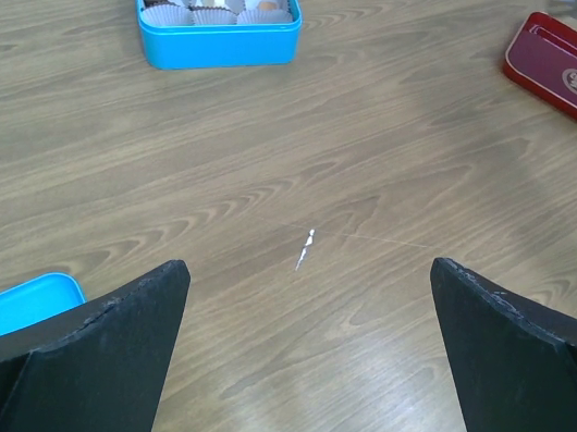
Figure out the distance from the fingertips to the teal box located at (x=192, y=46).
About 16.4 inches.

What forward distance along the approach axis separates the fingertips from the small white scrap located at (x=310, y=239)?
About 7.2 inches.

